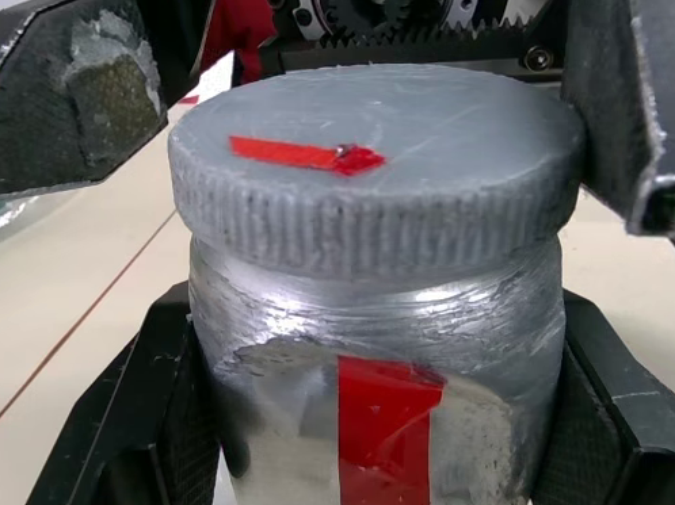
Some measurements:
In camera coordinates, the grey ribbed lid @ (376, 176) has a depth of 0.053 m.
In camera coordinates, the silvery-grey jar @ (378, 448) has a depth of 0.063 m.
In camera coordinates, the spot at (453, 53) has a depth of 0.099 m.
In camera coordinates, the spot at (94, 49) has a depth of 0.072 m.
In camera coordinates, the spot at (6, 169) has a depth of 0.061 m.
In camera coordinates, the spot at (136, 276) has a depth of 0.352 m.
